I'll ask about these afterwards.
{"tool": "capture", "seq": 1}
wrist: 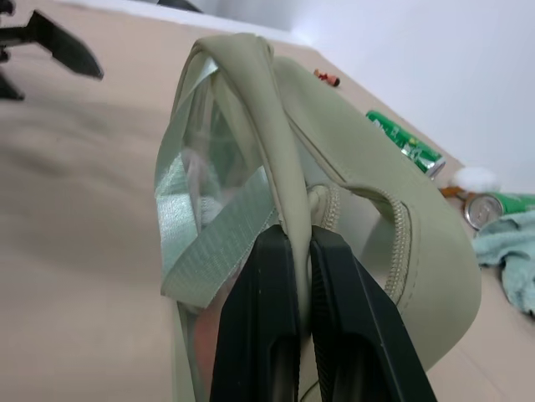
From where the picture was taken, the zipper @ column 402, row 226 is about 9.0cm away.
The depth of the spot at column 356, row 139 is 12.0cm.
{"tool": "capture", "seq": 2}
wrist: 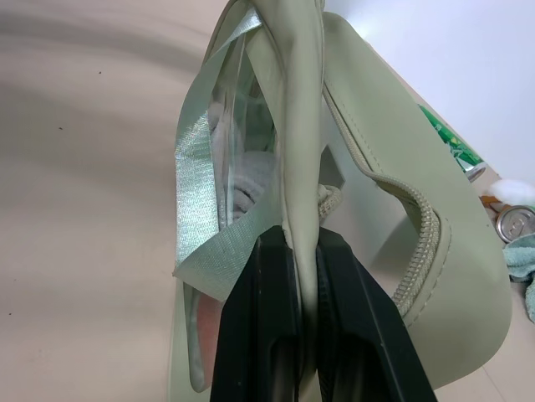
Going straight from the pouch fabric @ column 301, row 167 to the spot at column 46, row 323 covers 16.0cm.
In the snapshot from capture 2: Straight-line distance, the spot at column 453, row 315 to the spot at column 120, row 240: 19.2cm.
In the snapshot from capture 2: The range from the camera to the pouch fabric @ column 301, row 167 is 9.1cm.
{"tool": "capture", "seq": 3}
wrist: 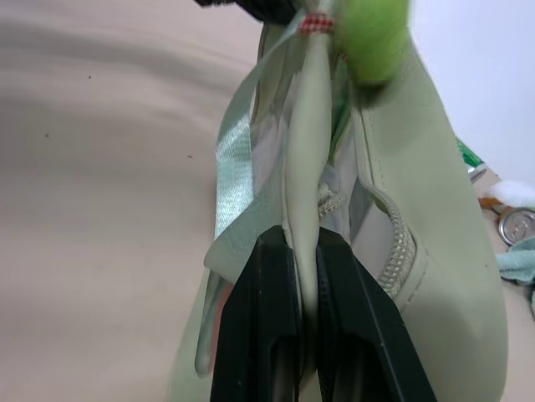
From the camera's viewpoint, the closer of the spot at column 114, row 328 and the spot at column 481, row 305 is the spot at column 481, row 305.
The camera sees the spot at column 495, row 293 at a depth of 8.6cm.
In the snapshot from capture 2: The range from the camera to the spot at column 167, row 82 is 35.7cm.
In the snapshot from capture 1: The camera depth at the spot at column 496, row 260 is 39.3cm.
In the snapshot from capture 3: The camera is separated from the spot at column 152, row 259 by 21.0cm.
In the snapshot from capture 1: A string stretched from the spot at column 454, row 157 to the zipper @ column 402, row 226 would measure 67.8cm.
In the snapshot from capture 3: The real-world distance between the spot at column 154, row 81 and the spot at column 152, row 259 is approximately 22.1cm.
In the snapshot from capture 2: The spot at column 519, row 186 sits 48.9cm from the camera.
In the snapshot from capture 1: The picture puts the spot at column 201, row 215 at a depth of 19.3cm.
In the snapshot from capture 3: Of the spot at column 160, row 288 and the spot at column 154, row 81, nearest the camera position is the spot at column 160, row 288.
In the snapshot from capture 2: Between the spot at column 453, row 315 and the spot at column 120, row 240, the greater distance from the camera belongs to the spot at column 120, row 240.
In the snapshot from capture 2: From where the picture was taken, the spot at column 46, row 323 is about 16.6cm away.
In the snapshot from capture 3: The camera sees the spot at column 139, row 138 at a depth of 28.2cm.
